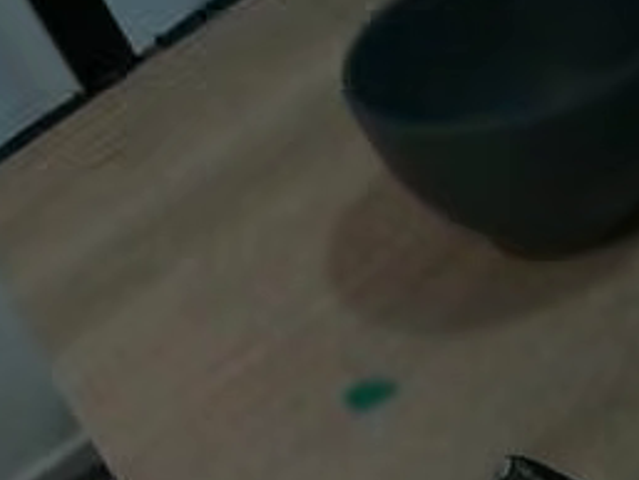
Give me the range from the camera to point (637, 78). 9.8 inches
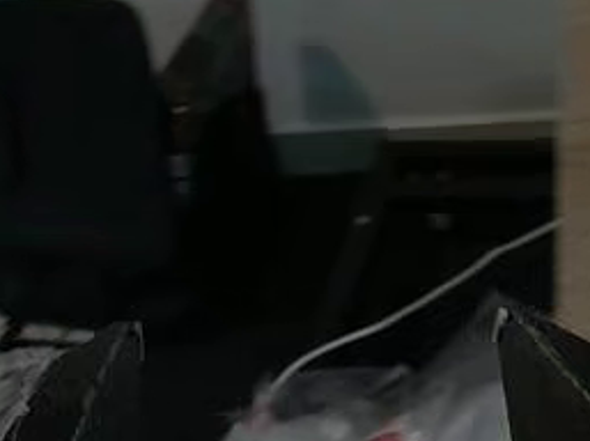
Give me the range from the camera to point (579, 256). 11.9 inches
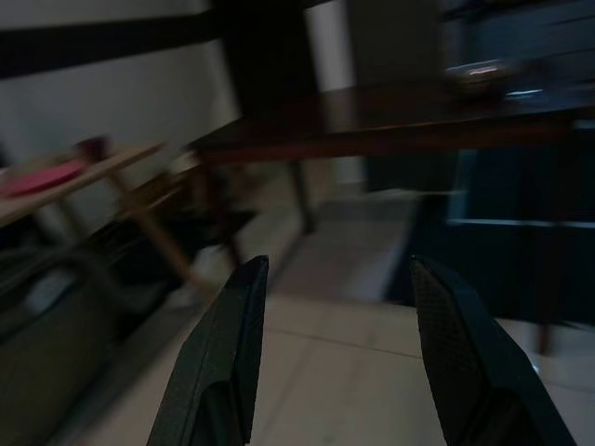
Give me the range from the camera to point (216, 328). 3.0 inches
